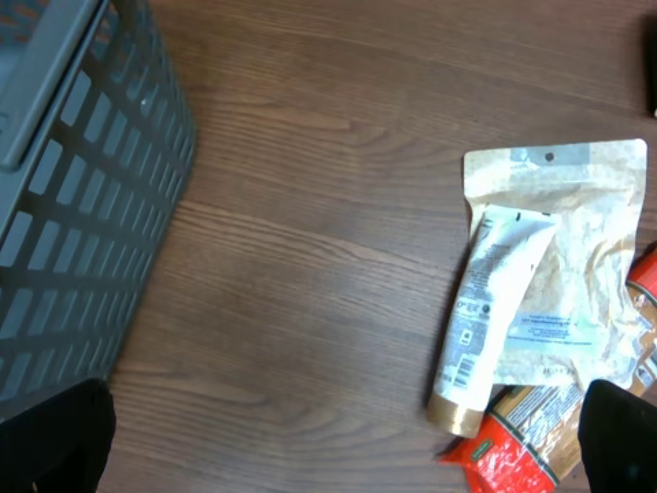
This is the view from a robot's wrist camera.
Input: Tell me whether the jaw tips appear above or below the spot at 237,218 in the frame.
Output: below
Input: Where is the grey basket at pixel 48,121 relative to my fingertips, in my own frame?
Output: left 12.3cm, then up 3.9cm, then forward 11.9cm
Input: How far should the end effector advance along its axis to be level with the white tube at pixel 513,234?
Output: 30.2cm
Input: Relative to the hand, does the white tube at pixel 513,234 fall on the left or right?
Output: right
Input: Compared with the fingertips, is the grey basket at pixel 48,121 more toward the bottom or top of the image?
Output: top
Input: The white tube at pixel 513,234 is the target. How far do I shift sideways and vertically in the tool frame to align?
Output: right 15.8cm, then down 9.7cm
